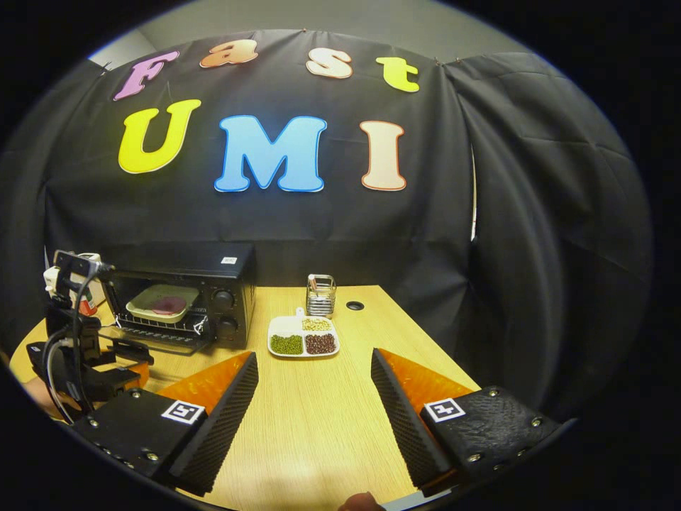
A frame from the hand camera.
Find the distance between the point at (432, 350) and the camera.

17.6 in

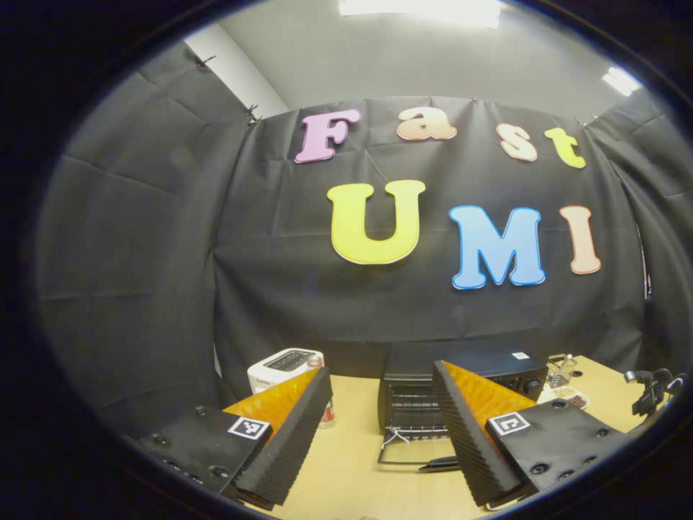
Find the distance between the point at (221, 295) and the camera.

33.4 in

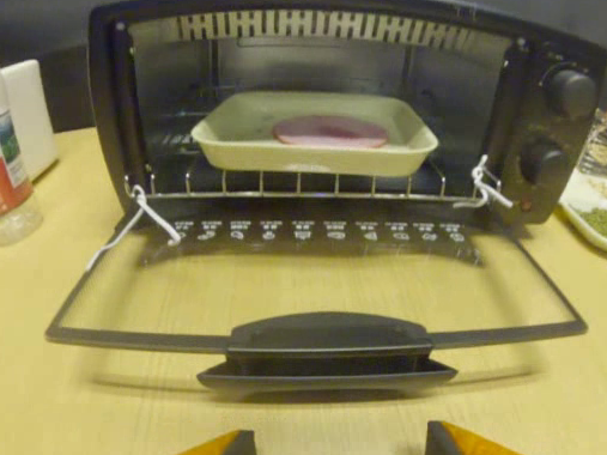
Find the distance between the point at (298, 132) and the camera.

11.0 in

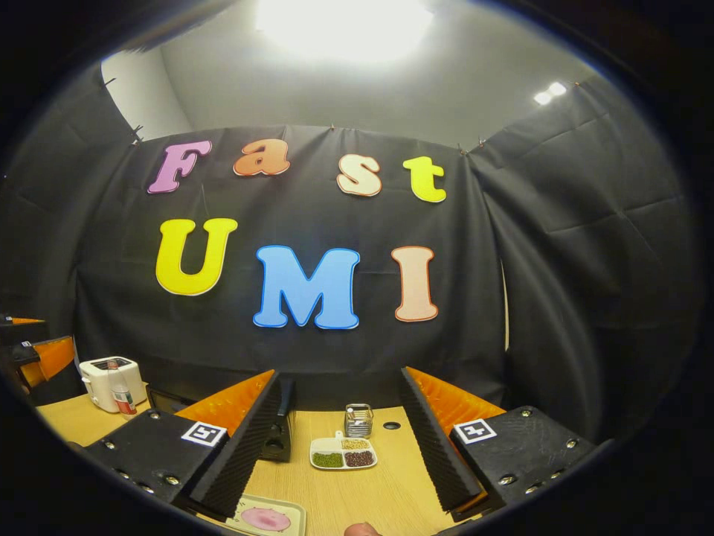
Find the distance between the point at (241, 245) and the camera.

29.1 in

